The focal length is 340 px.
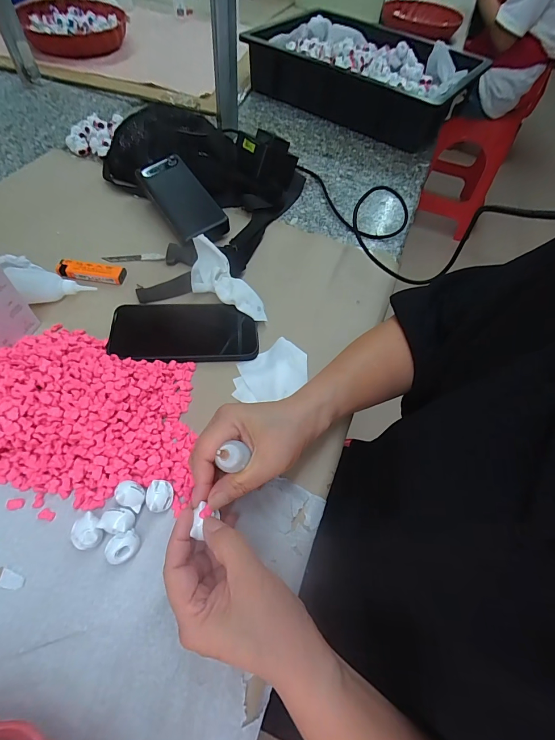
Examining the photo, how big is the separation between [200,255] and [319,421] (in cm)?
27.4

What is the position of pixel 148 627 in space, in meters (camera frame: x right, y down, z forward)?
(-0.096, 0.191, 0.249)

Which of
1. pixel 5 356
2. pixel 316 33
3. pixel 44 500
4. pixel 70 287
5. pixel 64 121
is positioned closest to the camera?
pixel 44 500

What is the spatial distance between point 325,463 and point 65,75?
1.00 m

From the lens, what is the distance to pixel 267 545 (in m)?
0.29

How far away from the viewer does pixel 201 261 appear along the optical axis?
17.13 inches

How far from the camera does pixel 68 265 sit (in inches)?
16.97

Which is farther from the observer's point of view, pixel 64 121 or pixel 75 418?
pixel 64 121

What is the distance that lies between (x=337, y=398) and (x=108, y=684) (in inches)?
10.38

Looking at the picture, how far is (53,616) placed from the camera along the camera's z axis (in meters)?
0.25

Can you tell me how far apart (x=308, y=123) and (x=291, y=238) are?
0.40 m

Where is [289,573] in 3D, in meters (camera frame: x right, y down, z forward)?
(0.010, 0.166, 0.276)

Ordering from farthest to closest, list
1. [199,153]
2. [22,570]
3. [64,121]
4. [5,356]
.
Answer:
[64,121]
[199,153]
[5,356]
[22,570]

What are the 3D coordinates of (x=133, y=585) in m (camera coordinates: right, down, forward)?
(-0.113, 0.168, 0.263)

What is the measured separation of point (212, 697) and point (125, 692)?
0.194ft

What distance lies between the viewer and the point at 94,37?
81.1cm

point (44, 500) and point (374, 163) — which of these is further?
point (374, 163)

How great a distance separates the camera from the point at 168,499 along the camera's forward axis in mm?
290

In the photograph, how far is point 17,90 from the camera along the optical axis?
0.72 metres

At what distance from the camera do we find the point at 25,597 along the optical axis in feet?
0.83

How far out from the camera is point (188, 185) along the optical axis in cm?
50.1

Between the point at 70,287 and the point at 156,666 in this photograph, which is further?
the point at 70,287

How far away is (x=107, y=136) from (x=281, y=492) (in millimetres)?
659
